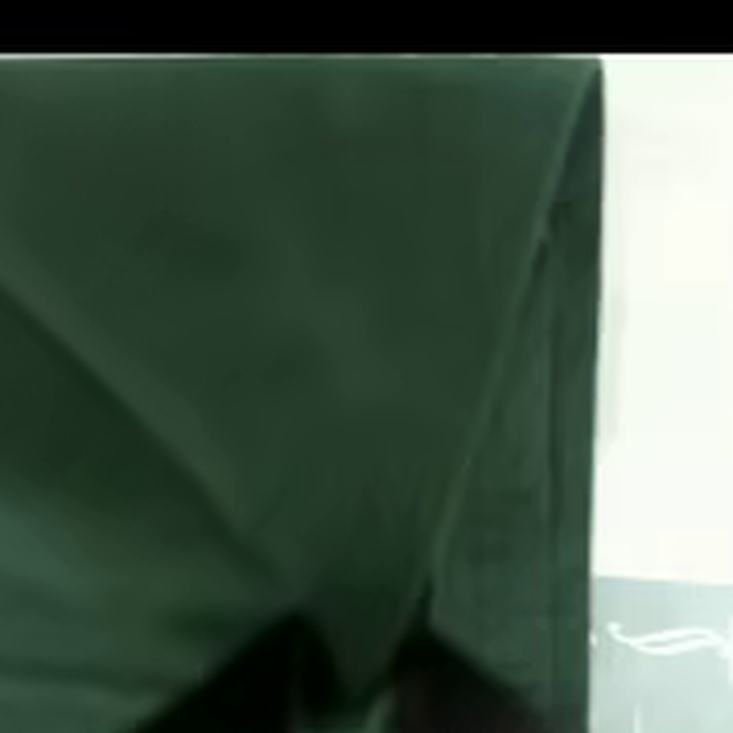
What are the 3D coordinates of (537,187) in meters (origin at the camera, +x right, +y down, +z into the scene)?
(0.037, -0.039, 0.213)

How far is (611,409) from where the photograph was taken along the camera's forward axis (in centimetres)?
24.0

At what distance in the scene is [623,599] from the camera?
0.858 ft

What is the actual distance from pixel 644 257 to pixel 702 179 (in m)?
0.020

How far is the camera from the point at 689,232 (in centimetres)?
21.8

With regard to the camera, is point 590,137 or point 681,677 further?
point 681,677

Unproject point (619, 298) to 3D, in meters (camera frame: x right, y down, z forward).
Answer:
(0.060, -0.016, 0.228)

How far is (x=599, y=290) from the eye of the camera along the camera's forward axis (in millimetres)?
226

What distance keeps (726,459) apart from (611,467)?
0.028 m

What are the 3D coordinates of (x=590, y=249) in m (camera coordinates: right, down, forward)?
(0.051, -0.027, 0.221)

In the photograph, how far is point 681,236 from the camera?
0.219m

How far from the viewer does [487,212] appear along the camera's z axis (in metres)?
0.212

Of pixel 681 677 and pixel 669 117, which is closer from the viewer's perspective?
pixel 669 117

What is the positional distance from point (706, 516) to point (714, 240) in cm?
7.3

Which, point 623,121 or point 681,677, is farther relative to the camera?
point 681,677

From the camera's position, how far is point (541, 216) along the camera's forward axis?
215 mm

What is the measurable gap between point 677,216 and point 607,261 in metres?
0.018

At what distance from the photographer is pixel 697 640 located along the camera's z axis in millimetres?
261

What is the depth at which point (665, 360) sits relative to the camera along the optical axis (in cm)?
23.2

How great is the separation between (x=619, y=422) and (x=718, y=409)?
0.023 metres
